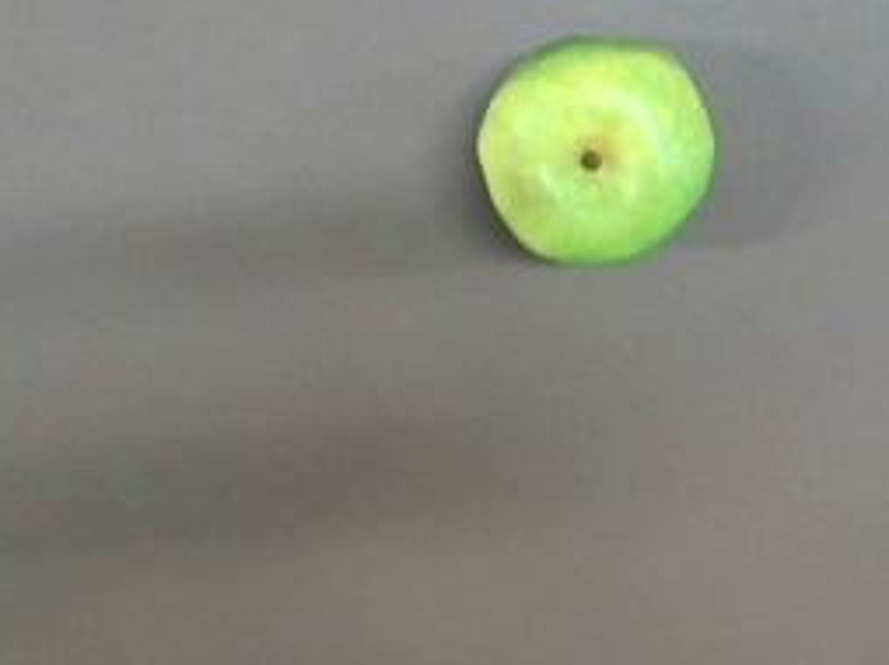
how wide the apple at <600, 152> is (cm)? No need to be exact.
Probably around 8 centimetres.
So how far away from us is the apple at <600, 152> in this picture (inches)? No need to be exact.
Its depth is about 17 inches.
